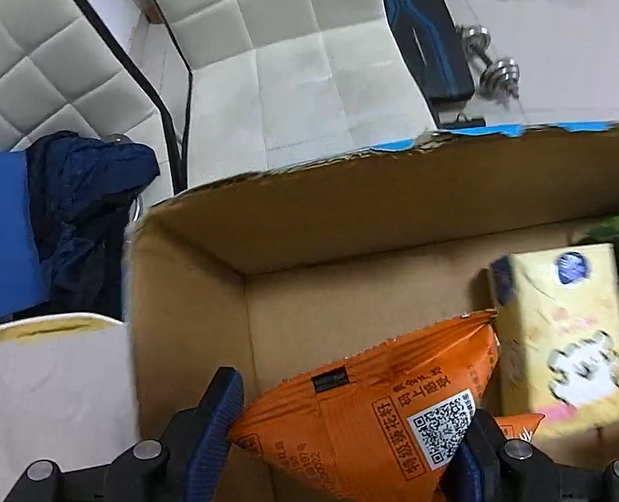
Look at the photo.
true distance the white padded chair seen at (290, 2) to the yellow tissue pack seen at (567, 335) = 0.676m
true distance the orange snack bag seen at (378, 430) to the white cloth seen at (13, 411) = 0.328m
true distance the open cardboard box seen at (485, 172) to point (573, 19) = 1.624m
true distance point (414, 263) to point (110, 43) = 0.626m
